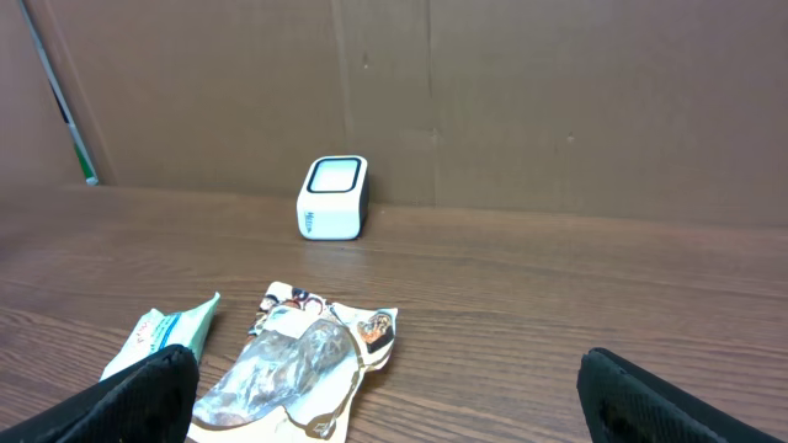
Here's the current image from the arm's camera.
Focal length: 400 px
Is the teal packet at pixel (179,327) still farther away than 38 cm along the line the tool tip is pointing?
No
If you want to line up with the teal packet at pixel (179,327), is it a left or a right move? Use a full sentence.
For alignment with the teal packet at pixel (179,327), the direction of travel is left.
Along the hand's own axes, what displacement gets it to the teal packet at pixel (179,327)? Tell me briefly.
Shift 19.7 cm left, 17.2 cm down and 21.9 cm forward.
